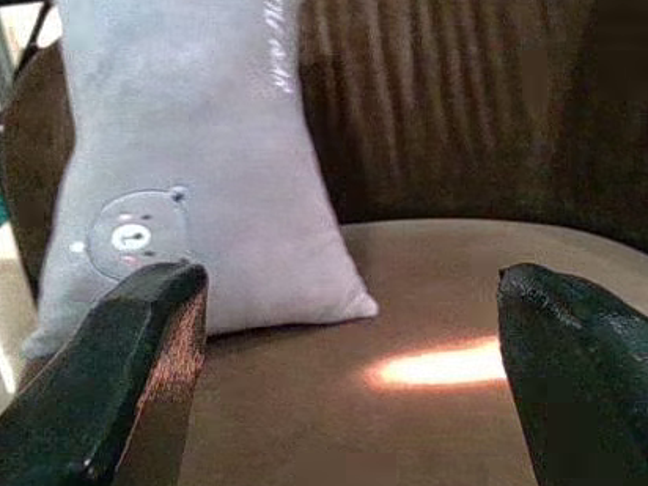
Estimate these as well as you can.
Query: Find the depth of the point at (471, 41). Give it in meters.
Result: 0.755 m
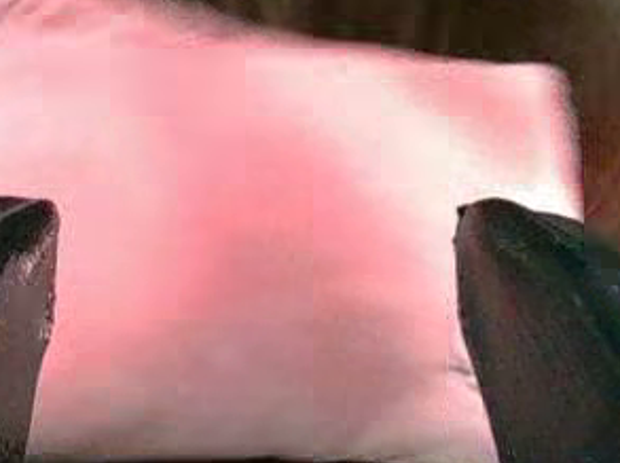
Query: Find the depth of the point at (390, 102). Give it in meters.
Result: 0.456 m
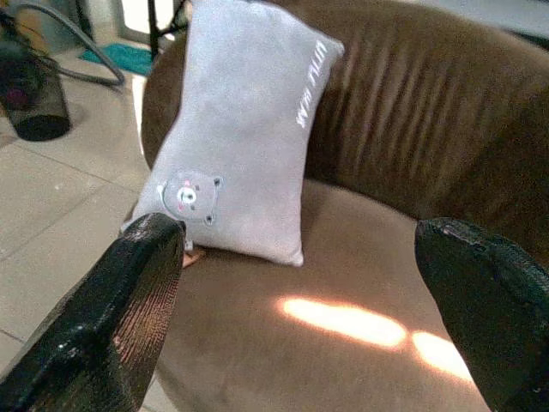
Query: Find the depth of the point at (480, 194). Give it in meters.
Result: 0.621 m
